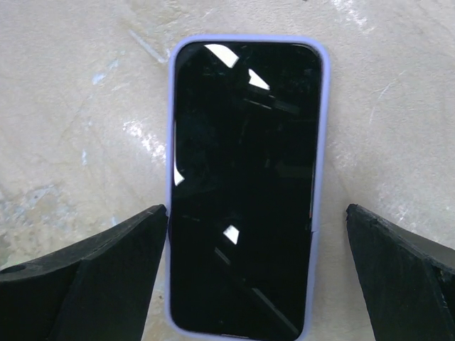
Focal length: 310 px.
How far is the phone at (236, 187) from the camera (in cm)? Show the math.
Real size ≈ 7.9 cm
Edges: (166, 185), (320, 190)
Apparent size = √((320 - 166)² + (190 - 185)²) = 154 px
Depth = focal length × real size / apparent size = 310 × 7.9 / 154 = 15.9 cm
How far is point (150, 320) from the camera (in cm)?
17.5
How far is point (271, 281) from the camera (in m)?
0.154
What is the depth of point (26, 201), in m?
0.178
